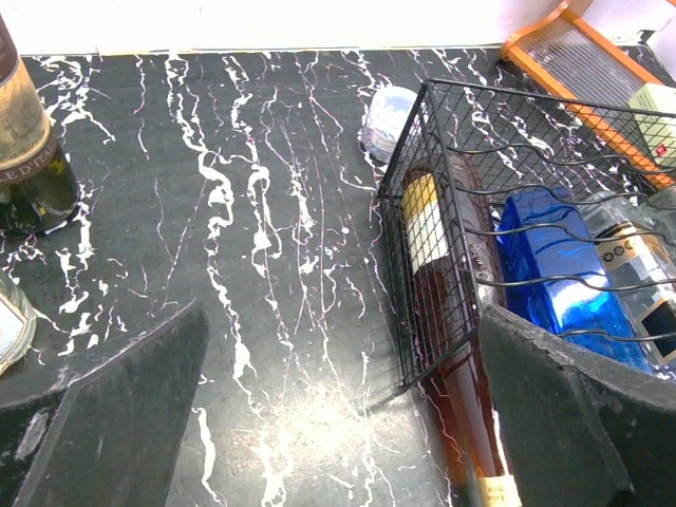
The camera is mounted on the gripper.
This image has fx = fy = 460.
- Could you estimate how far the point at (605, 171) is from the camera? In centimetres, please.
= 55.4
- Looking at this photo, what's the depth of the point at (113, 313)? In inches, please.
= 14.1
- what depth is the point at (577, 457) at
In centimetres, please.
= 8.5
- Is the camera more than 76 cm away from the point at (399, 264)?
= nope
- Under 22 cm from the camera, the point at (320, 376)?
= nope
